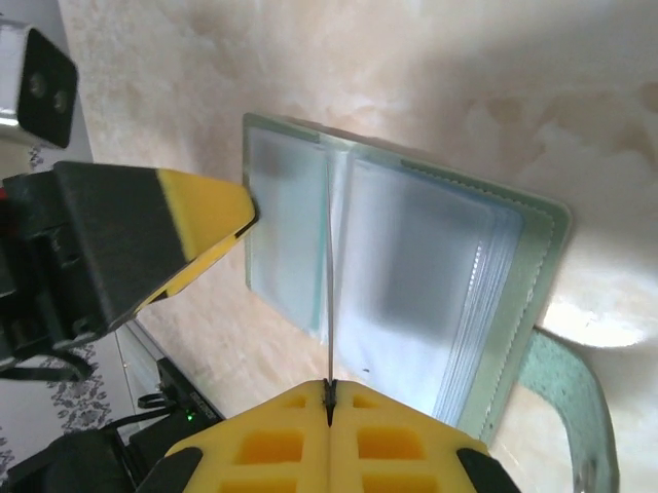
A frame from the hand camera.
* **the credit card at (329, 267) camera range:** 18 centimetres
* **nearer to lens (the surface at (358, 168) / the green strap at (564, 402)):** The green strap at (564, 402)
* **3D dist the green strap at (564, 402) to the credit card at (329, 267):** 10 centimetres
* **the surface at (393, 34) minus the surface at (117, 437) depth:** -22 centimetres
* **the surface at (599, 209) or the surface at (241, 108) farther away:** The surface at (241, 108)
